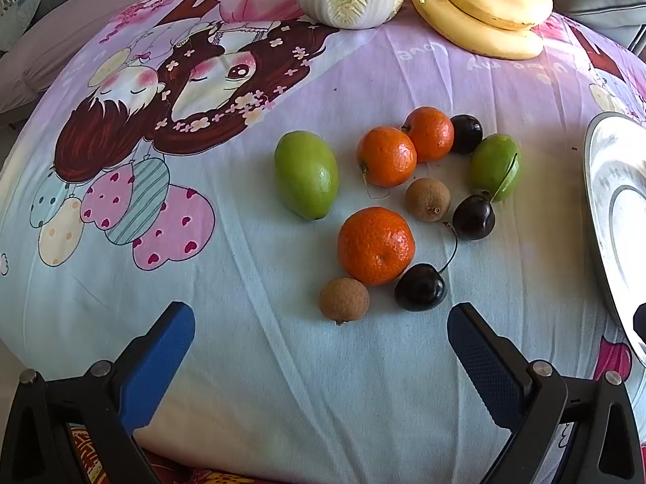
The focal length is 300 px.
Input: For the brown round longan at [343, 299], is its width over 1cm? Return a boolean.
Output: True
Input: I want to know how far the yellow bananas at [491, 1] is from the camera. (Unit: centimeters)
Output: Around 18.9cm
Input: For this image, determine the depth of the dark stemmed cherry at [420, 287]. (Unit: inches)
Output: Around 5.5in
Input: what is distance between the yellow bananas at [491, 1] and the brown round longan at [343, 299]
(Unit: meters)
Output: Around 0.290m
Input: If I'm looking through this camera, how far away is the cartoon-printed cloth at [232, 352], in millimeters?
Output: Around 152mm
